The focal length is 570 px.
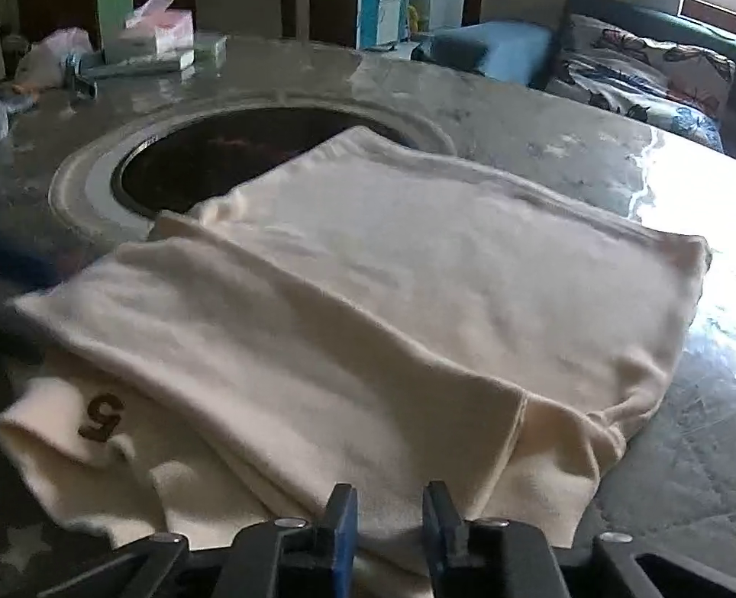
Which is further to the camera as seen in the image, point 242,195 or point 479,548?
point 242,195

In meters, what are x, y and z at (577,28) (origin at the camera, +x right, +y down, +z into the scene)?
(0.695, -0.943, 1.686)

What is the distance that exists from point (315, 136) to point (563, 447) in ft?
1.16

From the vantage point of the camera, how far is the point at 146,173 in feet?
1.34

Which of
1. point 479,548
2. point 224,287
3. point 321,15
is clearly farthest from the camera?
point 321,15

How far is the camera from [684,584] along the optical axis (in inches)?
2.69

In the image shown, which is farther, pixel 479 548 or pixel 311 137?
pixel 311 137

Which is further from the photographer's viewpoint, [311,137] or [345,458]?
[311,137]

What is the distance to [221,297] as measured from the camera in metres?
0.25

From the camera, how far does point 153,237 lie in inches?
11.52

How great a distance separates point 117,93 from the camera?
58.3 cm

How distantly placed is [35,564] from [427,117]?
0.46 meters

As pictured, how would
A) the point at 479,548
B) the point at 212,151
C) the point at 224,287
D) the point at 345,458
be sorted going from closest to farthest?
1. the point at 479,548
2. the point at 345,458
3. the point at 224,287
4. the point at 212,151

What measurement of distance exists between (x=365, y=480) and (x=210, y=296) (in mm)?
117

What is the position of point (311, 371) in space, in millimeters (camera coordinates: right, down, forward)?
(-23, 29, 222)

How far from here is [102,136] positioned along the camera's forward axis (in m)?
0.47

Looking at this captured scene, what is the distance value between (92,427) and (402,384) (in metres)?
0.12

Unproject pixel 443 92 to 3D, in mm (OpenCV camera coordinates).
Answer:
(77, -221, 571)

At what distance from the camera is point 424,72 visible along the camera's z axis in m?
0.64

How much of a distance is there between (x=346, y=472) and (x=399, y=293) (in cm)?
11.2

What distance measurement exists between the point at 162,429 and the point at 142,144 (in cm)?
34.3

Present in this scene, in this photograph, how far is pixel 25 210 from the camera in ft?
1.18

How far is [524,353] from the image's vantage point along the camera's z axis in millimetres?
242
